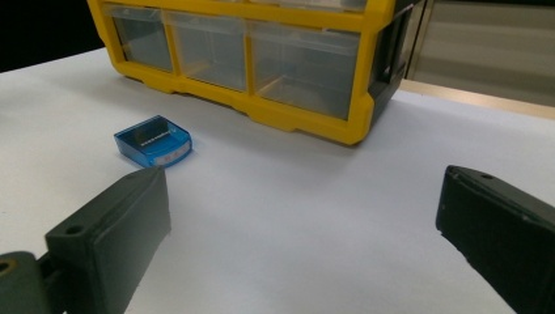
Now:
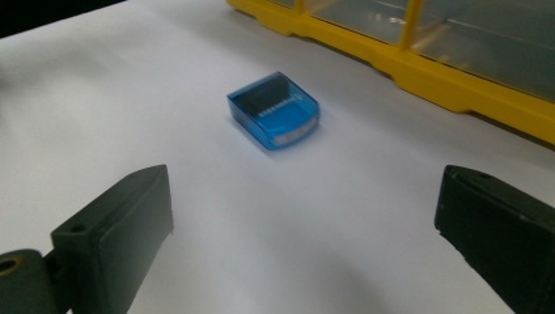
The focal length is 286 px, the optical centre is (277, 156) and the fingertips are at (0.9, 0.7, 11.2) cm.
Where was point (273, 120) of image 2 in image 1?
[152, 147]
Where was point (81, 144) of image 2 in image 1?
out of view
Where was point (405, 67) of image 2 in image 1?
[253, 106]
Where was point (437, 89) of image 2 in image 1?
[276, 118]
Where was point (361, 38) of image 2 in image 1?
[223, 89]
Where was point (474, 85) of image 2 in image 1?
[295, 112]
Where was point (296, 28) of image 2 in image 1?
[176, 86]
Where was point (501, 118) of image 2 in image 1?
[314, 131]
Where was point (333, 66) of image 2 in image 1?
[205, 111]
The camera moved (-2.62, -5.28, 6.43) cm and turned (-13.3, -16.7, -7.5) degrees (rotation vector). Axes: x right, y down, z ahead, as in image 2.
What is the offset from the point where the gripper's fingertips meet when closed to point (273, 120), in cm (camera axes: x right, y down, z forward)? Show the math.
In image 1: (152, 147)
Lens distortion: small
Corrected for the turn = (152, 147) rotated by (13.3, 16.7, 7.5) degrees = (246, 71)
Shift in y = 71 - 120 = -49 px
Pixels from centre = 71 - 156 = -85 px
Depth = (focal length × move down - pixels from centre × move ahead) / shift = (286 × (-5.28) - (-85) × 6.43) / (-49) = (-1510.08 - (-546.55)) / (-49) = -963.53 / (-49) = 19.7 cm
Right of the camera = (x - centre x) × depth / focal length = (273 - 277) × 19.7 / 286 = -0.3 cm
Down from the camera = (y - centre y) × depth / focal length = (120 - 156) × 19.7 / 286 = -2.5 cm
Offset = (right, down, depth) - fingertips = (-0.3, -2.5, 19.7) - (0.9, 0.7, 11.2) = (-1.2, -3.2, 8.5) cm
Between the fingers? no
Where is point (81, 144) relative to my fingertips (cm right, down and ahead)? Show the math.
In image 1: out of view, so can't triangulate
Depth by eye ≈ 22.8 cm
Right of the camera ≈ -15.8 cm
Down from the camera ≈ -1.0 cm
Offset = (right, down, depth) - fingertips = (-15.8, -1.0, 22.8) - (0.9, 0.7, 11.2) = (-16.7, -1.7, 11.6) cm
Between the fingers? no
